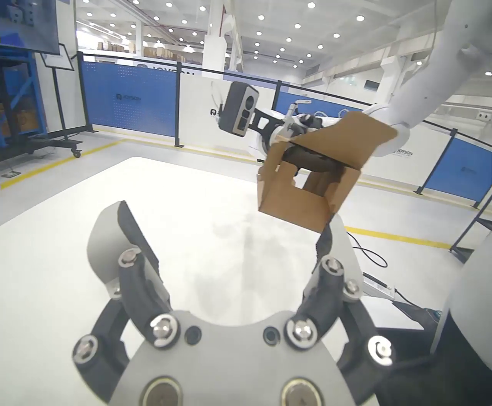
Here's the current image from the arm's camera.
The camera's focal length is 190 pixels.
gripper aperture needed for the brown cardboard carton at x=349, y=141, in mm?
approx. 76 mm
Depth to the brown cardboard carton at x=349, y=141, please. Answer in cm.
approx. 14.3 cm
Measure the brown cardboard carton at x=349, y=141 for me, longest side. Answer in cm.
approx. 11.8 cm
